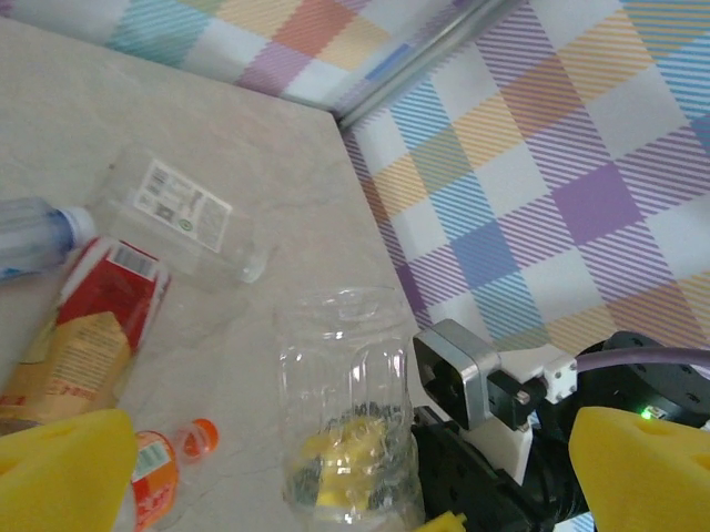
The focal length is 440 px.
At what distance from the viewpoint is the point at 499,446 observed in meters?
0.220

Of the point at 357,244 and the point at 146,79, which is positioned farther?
the point at 357,244

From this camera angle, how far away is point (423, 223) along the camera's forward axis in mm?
762

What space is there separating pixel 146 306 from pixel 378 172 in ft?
1.854

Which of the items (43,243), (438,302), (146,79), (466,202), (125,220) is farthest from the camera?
(438,302)

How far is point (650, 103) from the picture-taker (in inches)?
21.78

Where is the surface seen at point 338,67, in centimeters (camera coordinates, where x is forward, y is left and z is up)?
(67.9, 1.5, 31.4)

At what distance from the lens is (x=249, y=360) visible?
1.454ft

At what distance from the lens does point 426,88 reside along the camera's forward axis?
73.2 centimetres

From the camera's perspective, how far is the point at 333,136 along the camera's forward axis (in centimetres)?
74.3

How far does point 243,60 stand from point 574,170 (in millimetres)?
482

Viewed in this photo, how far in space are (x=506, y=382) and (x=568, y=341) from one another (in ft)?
1.686

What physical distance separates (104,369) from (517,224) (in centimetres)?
58.4

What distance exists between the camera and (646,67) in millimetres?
553

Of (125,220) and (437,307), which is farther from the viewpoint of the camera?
(437,307)

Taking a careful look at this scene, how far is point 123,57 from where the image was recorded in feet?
1.564

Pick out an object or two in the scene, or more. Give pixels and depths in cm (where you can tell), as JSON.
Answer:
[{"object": "clear plastic bottle", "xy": [347, 388]}, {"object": "white label", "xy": [178, 212], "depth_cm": 38.8}, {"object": "loose orange cap", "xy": [205, 441], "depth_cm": 34.6}]

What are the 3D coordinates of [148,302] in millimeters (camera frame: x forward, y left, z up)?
(322, 149, -26)
